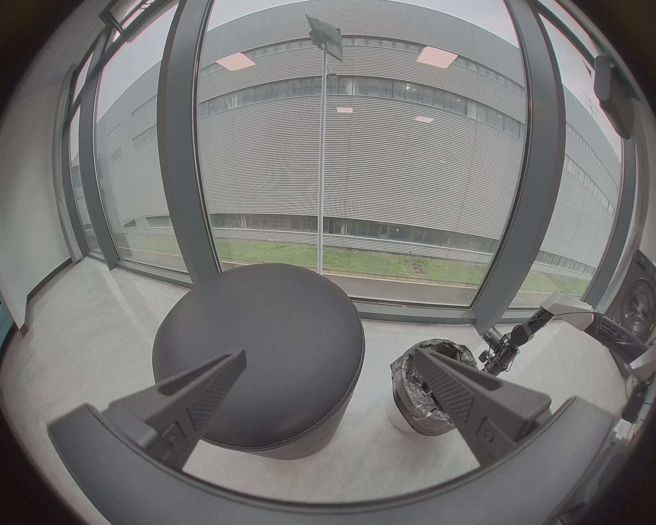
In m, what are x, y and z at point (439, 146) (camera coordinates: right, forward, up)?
(0.398, 0.499, 0.418)

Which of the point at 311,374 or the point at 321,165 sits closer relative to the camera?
the point at 311,374

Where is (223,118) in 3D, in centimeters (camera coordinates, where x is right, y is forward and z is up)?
(-42.6, 52.7, 59.2)

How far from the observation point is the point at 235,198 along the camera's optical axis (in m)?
0.695

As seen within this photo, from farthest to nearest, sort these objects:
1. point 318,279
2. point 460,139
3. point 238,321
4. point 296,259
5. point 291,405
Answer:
point 296,259, point 460,139, point 318,279, point 238,321, point 291,405

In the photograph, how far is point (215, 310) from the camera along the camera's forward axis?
0.222m

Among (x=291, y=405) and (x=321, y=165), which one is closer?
(x=291, y=405)

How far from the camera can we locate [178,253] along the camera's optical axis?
2.950ft

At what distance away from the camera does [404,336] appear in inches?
28.14

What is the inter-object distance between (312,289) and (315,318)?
5.9 cm

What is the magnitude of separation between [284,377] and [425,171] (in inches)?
28.28

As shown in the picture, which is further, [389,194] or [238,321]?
[389,194]

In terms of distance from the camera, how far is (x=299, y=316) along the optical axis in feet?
0.749

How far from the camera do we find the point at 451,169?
529 mm

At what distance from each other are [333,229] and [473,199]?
590mm

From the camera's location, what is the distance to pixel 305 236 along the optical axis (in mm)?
746

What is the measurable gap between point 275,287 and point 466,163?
2.510 feet

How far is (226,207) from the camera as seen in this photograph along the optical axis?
2.360 feet

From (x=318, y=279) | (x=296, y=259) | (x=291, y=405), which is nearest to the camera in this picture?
(x=291, y=405)

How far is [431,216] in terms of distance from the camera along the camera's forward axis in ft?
2.064

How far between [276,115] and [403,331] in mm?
1029

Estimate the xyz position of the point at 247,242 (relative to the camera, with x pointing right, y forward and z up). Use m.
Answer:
(-0.386, 0.797, 0.101)

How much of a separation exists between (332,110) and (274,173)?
1.044 feet
